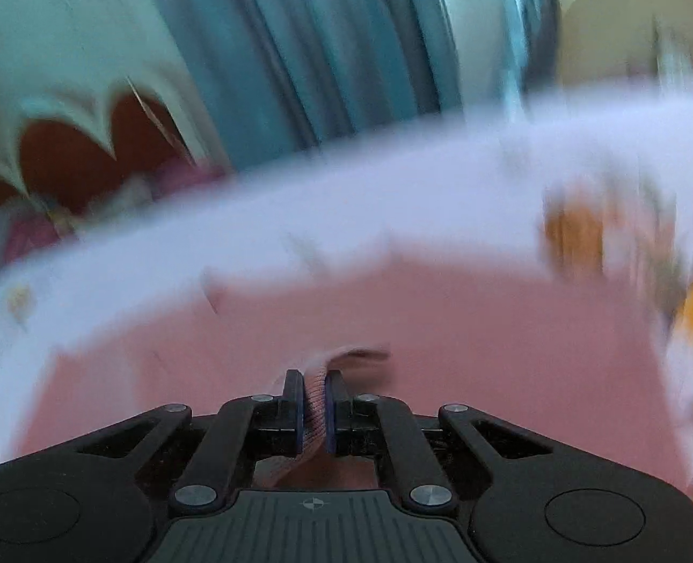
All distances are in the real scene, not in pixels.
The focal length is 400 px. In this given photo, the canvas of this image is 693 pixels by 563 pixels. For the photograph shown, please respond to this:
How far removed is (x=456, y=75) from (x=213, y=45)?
755mm

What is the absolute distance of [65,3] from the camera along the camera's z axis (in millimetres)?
967

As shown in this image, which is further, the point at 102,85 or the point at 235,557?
the point at 102,85

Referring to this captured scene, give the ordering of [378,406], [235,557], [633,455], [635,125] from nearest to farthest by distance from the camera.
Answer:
[235,557], [378,406], [633,455], [635,125]

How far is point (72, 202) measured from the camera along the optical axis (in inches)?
59.75

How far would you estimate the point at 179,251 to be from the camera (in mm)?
485

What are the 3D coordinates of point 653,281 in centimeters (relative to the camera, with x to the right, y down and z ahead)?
(23.9, -0.1, 24.4)

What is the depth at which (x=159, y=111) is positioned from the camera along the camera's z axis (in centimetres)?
125.9

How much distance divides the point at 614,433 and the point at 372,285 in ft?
0.708

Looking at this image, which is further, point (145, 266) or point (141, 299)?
point (145, 266)

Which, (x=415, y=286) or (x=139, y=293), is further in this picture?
(x=139, y=293)

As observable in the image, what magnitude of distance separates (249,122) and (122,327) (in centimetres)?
103.2

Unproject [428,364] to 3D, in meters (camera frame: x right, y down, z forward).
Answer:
(0.055, 0.054, 0.260)

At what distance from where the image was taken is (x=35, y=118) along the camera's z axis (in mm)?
1250

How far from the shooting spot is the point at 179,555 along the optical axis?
1.64 inches

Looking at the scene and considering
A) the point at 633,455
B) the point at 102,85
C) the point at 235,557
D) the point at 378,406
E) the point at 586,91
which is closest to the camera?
the point at 235,557

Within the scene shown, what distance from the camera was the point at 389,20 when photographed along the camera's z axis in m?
0.985

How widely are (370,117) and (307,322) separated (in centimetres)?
107.2

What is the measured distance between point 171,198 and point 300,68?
64.1 centimetres

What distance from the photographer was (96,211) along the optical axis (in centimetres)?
148.5

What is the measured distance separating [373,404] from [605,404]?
18.2 centimetres

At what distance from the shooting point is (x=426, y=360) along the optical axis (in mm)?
262

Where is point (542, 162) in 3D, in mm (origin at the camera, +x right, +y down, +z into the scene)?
(211, -125, 380)
